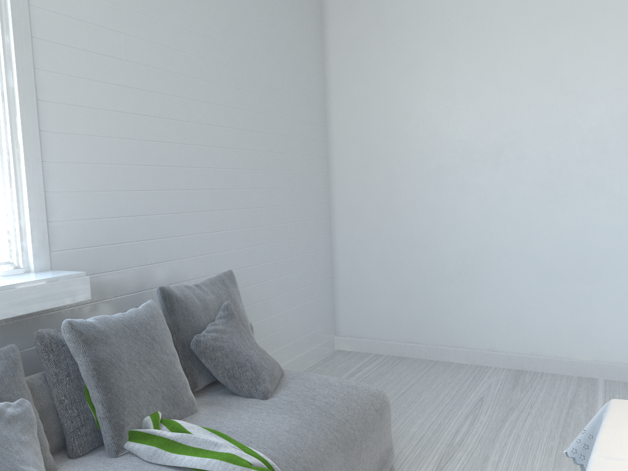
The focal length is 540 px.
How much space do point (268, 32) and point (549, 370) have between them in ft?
11.7

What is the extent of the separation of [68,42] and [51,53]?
0.13 m

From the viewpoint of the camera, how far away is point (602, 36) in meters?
4.08

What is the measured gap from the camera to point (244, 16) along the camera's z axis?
409 centimetres

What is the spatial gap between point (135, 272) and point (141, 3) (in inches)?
62.4

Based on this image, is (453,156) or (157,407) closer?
(157,407)

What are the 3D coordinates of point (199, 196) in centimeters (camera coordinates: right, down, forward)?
(-77, -33, 366)

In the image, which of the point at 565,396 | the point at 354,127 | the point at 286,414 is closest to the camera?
the point at 286,414

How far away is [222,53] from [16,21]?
1562 millimetres

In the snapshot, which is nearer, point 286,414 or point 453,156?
point 286,414

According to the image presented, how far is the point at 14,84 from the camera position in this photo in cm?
254

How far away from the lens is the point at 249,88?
4158 millimetres

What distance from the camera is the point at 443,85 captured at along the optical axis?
4684 mm

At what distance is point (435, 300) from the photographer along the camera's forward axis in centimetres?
491

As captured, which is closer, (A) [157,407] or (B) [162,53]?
(A) [157,407]

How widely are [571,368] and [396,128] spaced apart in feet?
8.23

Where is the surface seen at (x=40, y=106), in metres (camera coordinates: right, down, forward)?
(-1.33, -0.68, 2.64)

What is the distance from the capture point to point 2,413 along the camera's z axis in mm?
1853

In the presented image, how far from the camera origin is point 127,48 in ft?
10.2

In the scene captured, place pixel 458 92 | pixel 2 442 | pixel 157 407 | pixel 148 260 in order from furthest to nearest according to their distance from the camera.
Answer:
pixel 458 92 → pixel 148 260 → pixel 157 407 → pixel 2 442

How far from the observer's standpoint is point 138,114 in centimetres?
319

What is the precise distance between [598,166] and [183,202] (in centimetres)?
312

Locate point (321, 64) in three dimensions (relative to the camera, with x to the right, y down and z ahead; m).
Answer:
(0.07, -1.72, 5.17)
